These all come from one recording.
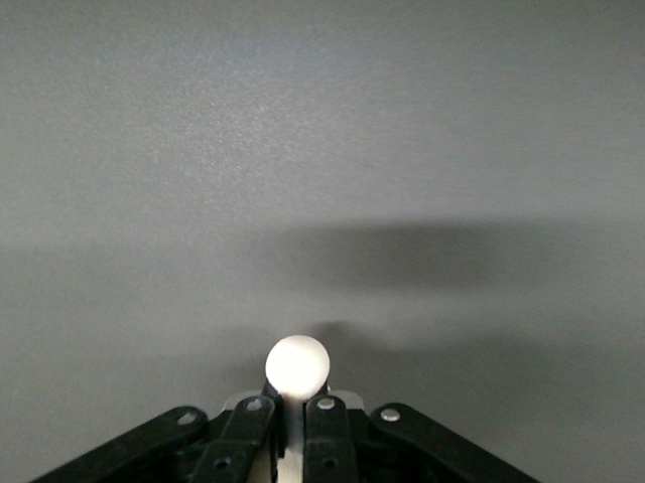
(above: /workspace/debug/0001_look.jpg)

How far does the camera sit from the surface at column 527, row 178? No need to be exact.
17 cm
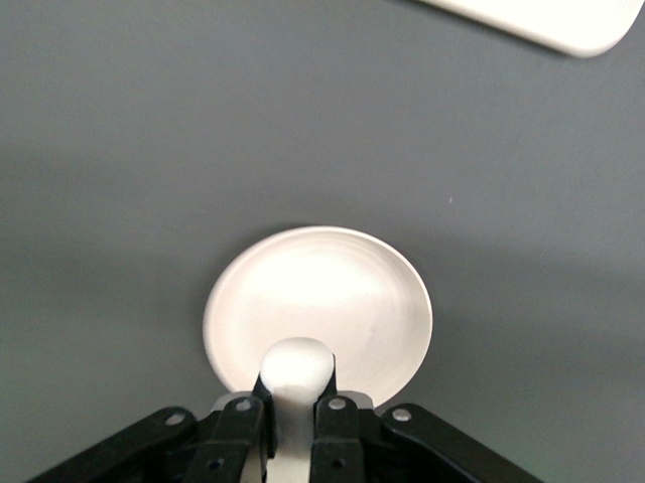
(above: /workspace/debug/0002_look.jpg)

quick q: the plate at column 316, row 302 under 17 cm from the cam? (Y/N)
N
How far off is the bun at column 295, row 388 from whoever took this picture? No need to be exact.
13 cm
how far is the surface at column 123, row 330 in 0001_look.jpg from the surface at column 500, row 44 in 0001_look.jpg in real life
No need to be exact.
22 cm
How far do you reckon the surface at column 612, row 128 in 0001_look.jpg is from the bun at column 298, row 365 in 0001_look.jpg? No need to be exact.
16 cm
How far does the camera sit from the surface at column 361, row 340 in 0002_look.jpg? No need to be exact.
38 cm
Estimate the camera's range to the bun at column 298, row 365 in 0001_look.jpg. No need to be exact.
13 cm
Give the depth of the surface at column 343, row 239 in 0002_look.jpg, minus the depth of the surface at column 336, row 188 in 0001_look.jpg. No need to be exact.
16 cm
